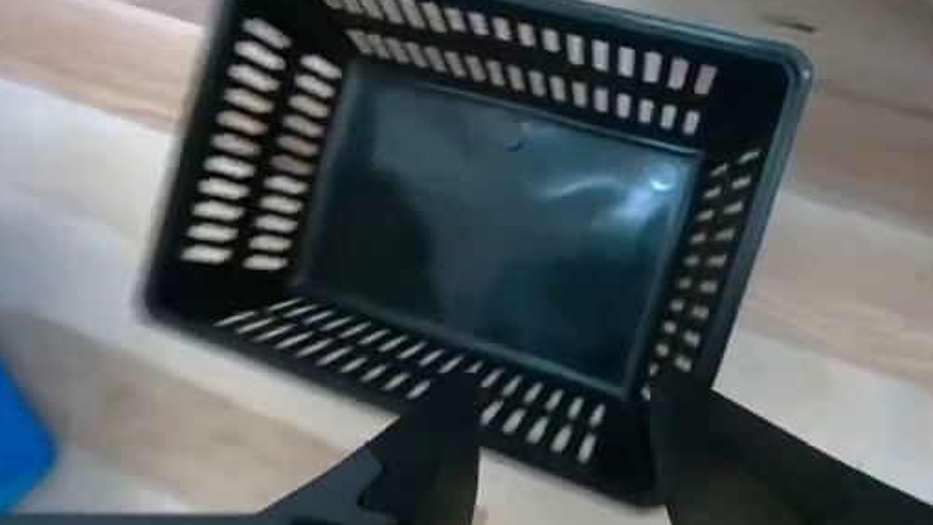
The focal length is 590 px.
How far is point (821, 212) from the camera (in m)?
0.182
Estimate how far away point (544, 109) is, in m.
0.201
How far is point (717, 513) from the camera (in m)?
0.080
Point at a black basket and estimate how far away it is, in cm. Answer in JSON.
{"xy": [485, 153], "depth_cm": 20.7}
